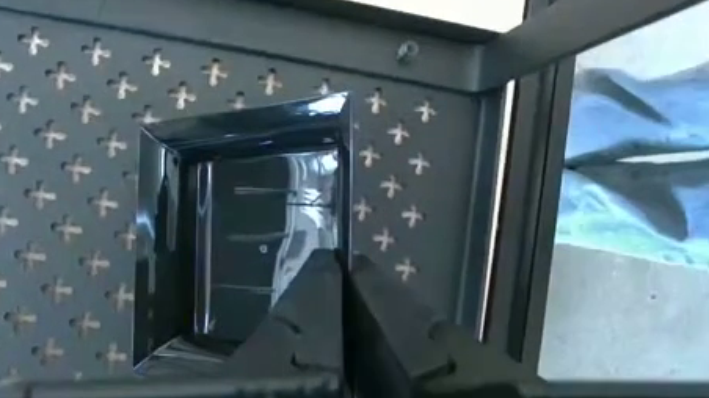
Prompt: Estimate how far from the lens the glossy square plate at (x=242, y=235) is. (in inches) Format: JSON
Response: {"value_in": 5}

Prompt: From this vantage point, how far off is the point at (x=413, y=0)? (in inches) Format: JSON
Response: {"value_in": 6}

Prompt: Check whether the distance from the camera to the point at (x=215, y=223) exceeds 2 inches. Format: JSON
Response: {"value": true}

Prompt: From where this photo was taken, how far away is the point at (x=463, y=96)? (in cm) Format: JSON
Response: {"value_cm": 16}

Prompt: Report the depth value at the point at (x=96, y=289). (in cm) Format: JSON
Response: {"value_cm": 13}

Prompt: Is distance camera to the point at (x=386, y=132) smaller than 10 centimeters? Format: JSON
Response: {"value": false}

